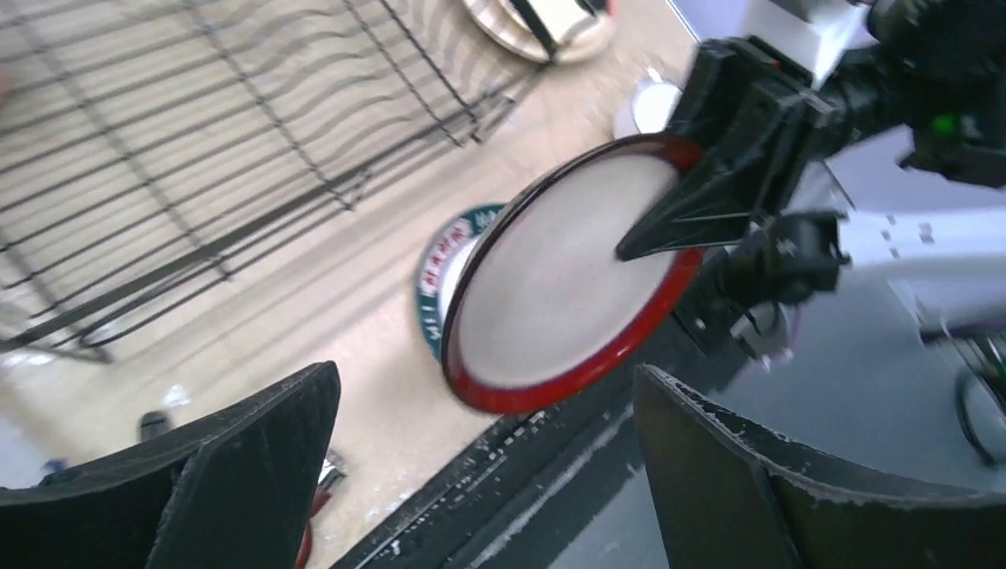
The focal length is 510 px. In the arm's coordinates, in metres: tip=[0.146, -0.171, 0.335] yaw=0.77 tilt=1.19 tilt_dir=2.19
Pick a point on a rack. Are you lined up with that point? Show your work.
Rack: at (211, 119)
Going straight down, the gripper lands at: (366, 427)
Gap right in the image ≈ -0.160 m
Gap up in the image ≈ 0.264 m
Image right, in the arm's axes = (cos(yaw), sin(yaw)) = (cos(0.77), sin(0.77)) = (0.718, 0.696)
Image up, in the arm's axes = (-sin(yaw), cos(yaw)) = (-0.696, 0.718)
Move = gap right × image right + gap up × image up = -0.160 × (0.718, 0.696) + 0.264 × (-0.696, 0.718) = (-0.299, 0.078) m
New position = tip + move = (0.146, -0.171) + (-0.299, 0.078) = (-0.153, -0.093) m
Length of the move = √((-0.299)² + 0.078²) = 0.309 m
Lined up (within 0.02 m)? 0.309 ≥ 0.02, so no
